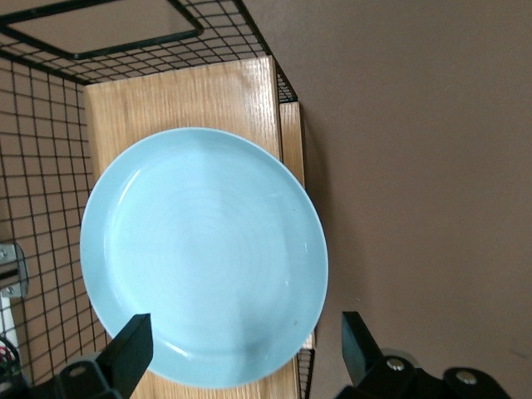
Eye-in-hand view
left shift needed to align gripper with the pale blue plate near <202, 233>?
yes

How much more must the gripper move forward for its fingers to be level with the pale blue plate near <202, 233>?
about 6.6 centimeters

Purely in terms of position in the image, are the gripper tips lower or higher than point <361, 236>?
lower

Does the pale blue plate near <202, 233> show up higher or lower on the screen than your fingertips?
higher

